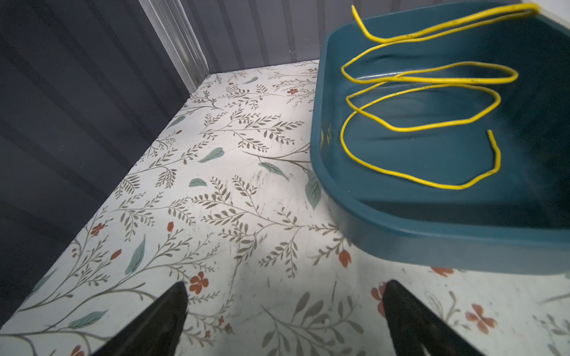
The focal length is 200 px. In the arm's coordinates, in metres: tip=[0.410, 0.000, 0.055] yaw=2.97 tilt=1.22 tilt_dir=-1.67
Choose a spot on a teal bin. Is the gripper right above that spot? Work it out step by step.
Teal bin: pixel (511, 235)
Going straight down, the gripper lands at: (297, 313)
Error right in the picture ≈ 0.086 m
Error up in the picture ≈ 0.006 m
Picture right, in the arm's axes = (cos(yaw), sin(yaw)) = (cos(2.97), sin(2.97)) = (-0.985, 0.171)
Picture up, in the arm's axes = (-sin(yaw), cos(yaw)) = (-0.171, -0.985)
Move = error right × picture right + error up × picture up = 0.086 × (-0.985, 0.171) + 0.006 × (-0.171, -0.985) = (-0.086, 0.009) m
Target = tip + move = (0.410, 0.000) + (-0.086, 0.009) = (0.324, 0.009) m
Length of the move = √((-0.086)² + 0.009²) = 0.086 m
Lined up (within 0.02 m)? 0.086 ≥ 0.02, so no
